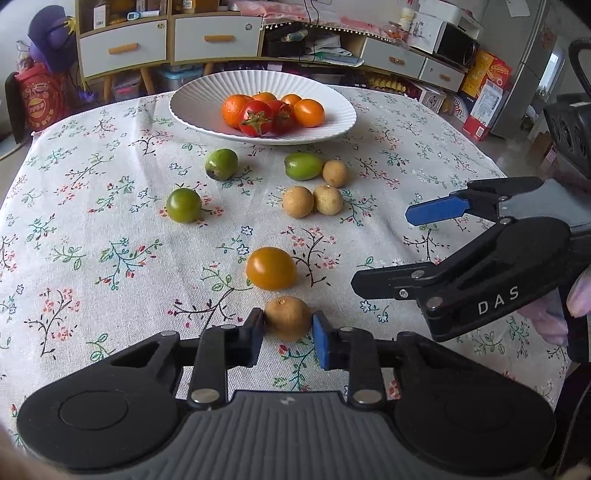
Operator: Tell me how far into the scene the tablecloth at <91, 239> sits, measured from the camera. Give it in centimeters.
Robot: 17.9 cm, roughly.
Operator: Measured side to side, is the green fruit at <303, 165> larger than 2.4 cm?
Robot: Yes.
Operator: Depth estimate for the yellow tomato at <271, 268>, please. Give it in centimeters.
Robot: Its depth is about 16.6 cm.
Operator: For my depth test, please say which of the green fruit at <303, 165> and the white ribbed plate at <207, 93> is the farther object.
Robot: The white ribbed plate, it's more distant.
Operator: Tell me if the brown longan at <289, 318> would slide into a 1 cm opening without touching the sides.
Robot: No.
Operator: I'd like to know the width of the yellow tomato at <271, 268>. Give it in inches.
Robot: Best guess: 1.3 in.
